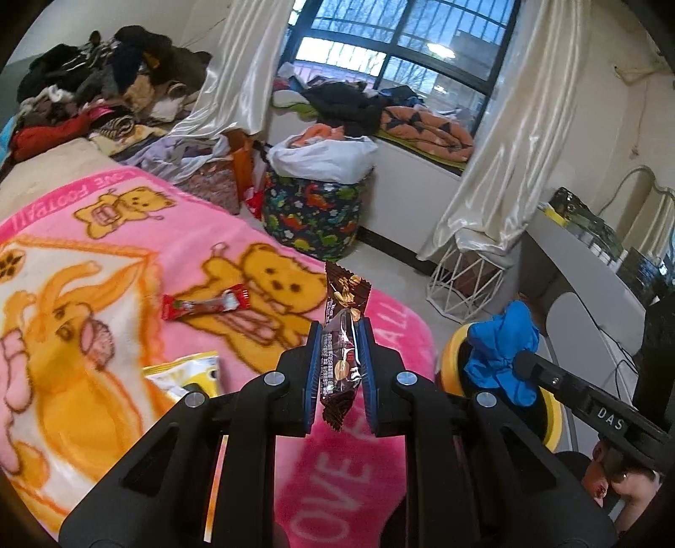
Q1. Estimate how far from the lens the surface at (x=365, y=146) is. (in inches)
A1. ~45.3 in

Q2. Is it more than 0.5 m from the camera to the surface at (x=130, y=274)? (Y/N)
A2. N

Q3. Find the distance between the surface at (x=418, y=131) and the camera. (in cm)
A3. ~124.2 cm

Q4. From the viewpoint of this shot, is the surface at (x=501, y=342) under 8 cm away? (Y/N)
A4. N

